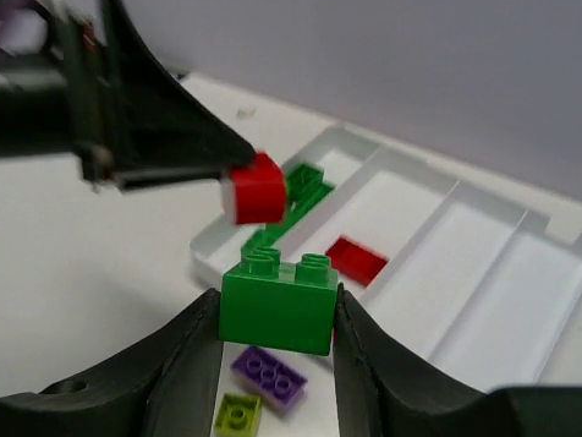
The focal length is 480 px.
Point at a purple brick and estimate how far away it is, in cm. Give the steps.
Pixel: (272, 378)
Endpoints: (257, 392), (280, 362)
Apparent span = √((280 − 257)² + (392 − 362)²) = 38 px
Physical span ≈ 3.4 cm
Distance = focal length × physical span / apparent span = 480 × 3.4 / 38 = 42.9 cm
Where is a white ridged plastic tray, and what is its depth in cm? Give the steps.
Pixel: (478, 290)
Endpoints: (312, 211), (564, 325)
Apparent span = √((564 − 312)² + (325 − 211)²) = 277 px
Physical span ≈ 27.5 cm
Distance = focal length × physical span / apparent span = 480 × 27.5 / 277 = 47.7 cm
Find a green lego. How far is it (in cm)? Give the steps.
Pixel: (278, 302)
Endpoints: (221, 291), (333, 307)
Apparent span = √((333 − 221)² + (307 − 291)²) = 113 px
Physical span ≈ 3.1 cm
Distance = focal length × physical span / apparent span = 480 × 3.1 / 113 = 13.2 cm
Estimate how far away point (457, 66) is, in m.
0.542
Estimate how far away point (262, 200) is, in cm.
30.2
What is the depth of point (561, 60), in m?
0.476
